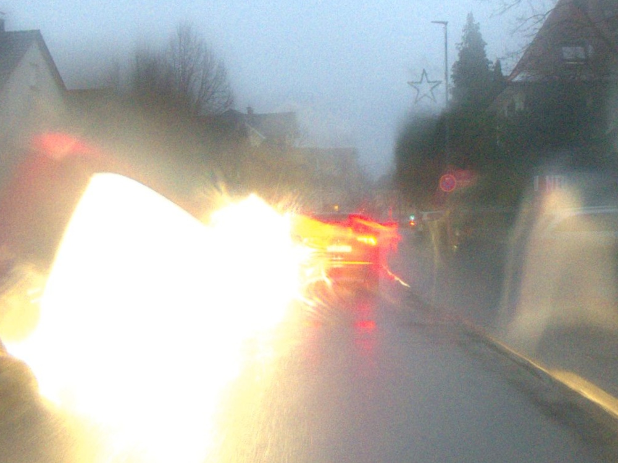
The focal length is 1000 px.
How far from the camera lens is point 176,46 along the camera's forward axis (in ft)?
195

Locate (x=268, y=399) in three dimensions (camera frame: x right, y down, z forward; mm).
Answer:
(-335, 1346, 8417)

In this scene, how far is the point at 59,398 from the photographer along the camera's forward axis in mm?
8511

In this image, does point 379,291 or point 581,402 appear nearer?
point 581,402

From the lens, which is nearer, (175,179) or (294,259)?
(294,259)

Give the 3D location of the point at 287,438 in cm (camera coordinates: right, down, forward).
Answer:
(-15, 141, 714)

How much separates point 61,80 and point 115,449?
50314 mm

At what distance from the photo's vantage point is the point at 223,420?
7522mm

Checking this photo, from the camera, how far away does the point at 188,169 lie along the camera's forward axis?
1905 inches

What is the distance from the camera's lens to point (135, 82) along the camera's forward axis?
47938 mm

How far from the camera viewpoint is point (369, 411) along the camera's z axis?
7.96 meters

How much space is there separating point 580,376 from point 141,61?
135ft

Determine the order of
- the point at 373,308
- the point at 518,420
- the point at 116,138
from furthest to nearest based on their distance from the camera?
the point at 116,138 → the point at 373,308 → the point at 518,420

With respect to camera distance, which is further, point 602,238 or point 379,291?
point 379,291

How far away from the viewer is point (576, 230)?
59.5 ft

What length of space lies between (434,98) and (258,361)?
1061 inches

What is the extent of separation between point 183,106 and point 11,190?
9.67m

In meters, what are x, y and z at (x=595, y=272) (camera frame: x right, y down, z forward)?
(5.00, 0.69, 17.23)

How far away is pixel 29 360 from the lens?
9747mm

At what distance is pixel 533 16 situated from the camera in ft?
112

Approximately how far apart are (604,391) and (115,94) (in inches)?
1667

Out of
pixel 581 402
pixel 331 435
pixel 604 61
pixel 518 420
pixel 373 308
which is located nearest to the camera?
pixel 331 435

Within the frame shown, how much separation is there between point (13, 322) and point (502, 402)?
423cm
